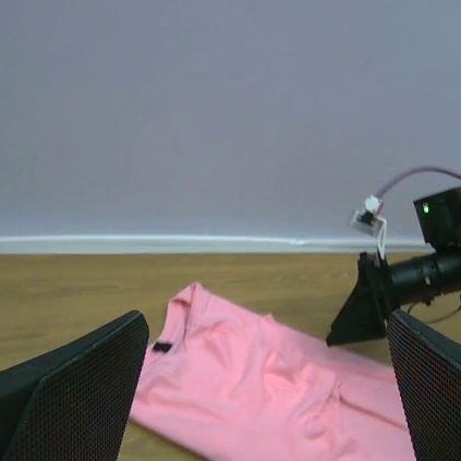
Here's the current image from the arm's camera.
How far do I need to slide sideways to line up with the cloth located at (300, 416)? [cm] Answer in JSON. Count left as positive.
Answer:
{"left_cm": -2.7}
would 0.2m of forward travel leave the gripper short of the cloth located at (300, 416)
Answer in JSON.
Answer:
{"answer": false}
